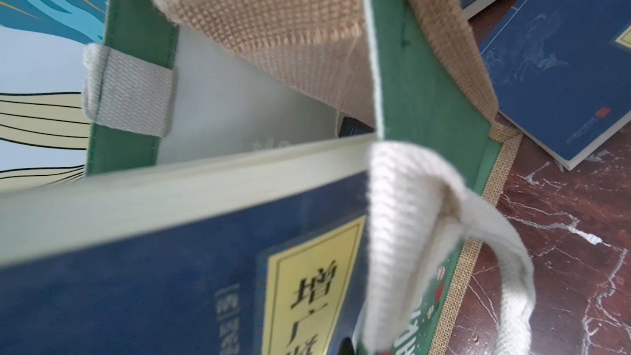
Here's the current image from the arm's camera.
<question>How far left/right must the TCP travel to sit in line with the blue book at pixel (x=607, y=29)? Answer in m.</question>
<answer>Right 0.184 metres.</answer>
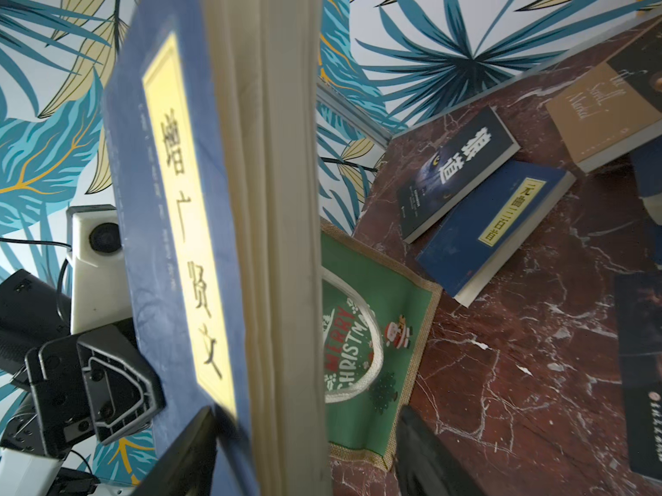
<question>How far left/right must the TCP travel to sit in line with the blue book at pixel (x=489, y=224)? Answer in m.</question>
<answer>Right 0.252 metres.</answer>
